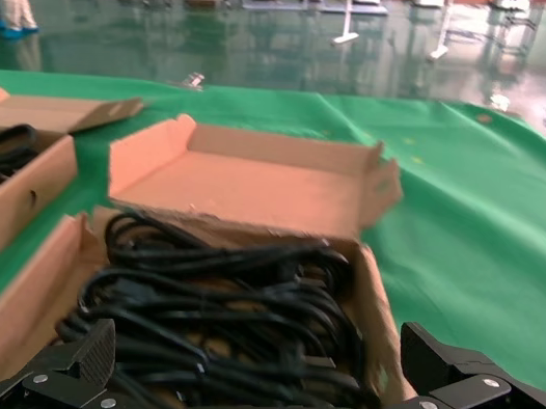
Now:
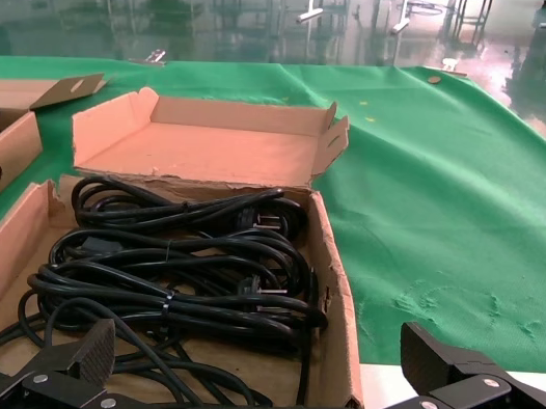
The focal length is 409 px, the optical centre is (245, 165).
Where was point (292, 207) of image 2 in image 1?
[338, 261]
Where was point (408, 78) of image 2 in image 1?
[456, 116]
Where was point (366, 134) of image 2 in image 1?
[413, 176]
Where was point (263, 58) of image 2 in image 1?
[295, 80]
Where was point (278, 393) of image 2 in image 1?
out of view
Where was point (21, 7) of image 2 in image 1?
[63, 21]
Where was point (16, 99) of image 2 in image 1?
[54, 120]
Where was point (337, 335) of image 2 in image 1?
out of view
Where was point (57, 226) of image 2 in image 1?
[88, 260]
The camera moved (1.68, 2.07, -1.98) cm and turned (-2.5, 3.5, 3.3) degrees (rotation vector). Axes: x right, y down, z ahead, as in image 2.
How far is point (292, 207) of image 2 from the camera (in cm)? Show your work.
In image 1: (338, 261)
Lens distortion: small
Without the rotation = (338, 261) rotated by (2.5, -3.5, -3.3) degrees = (316, 237)
Shift in y = 237 − 207 = 30 px
Pixels from centre = 237 − 165 = 72 px
Depth = (focal length × move down − pixels from centre × move ahead) / shift = (409 × 2.07 − 72 × (-1.98)) / 30 = (846.63 − (-142.56)) / 30 = 989.19 / 30 = 33.0 cm
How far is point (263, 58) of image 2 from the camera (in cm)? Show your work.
In image 1: (295, 80)
Lens distortion: small
Without the rotation = (295, 80) rotated by (2.5, -3.5, -3.3) degrees = (265, 60)
Shift in x = 265 − 263 = 2 px, too small to triangulate
Estimated depth ≈ 288.9 cm
